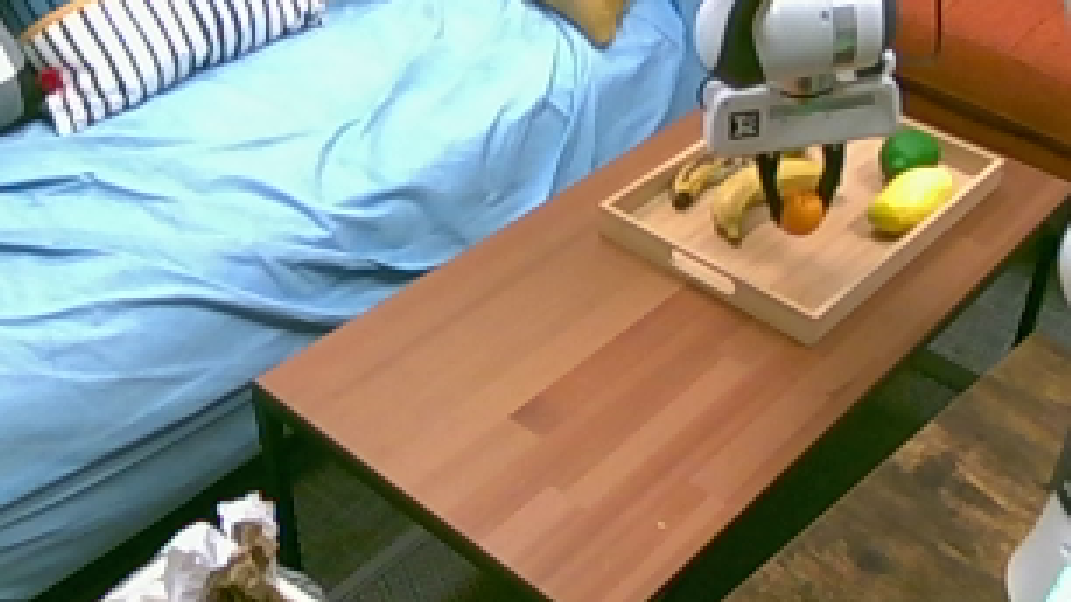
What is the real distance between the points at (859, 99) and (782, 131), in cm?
8.2
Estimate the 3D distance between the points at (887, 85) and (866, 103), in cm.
3.0
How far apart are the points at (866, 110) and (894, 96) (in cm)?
3.1
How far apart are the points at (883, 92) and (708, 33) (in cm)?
24.9
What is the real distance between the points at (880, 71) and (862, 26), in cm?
15.2
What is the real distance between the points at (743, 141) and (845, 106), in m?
0.11
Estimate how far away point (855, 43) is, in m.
1.23
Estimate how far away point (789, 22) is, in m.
1.21
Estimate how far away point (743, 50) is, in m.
1.20
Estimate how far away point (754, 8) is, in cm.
116.9
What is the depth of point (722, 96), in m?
1.38
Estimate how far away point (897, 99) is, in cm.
139.3
